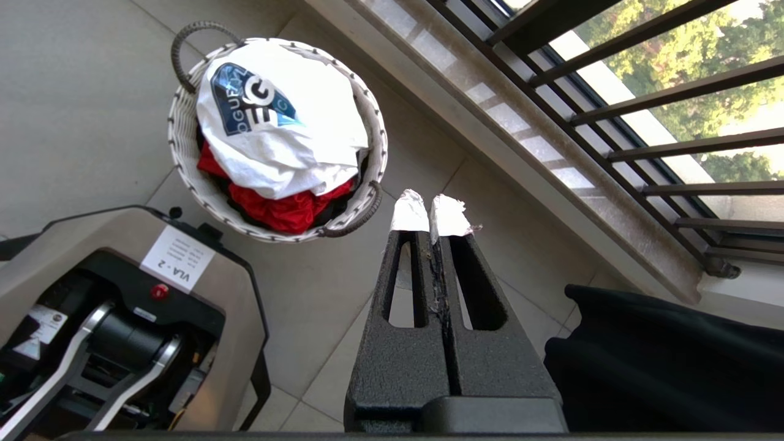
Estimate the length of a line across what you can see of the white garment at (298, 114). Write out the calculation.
True size: about 28.4 cm
Endpoints: (210, 143), (352, 97)
Apparent size = sqrt((352 - 210)^2 + (143 - 97)^2) = 149 px
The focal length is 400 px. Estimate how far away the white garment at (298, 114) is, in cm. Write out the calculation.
Depth = focal length * true size / apparent size = 400 * 28.4 / 149 = 76.2 cm
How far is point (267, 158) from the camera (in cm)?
69.6
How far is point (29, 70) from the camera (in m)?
1.063
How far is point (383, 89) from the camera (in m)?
1.262
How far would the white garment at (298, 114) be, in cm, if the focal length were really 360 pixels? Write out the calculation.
Depth = focal length * true size / apparent size = 360 * 28.4 / 149 = 68.6 cm
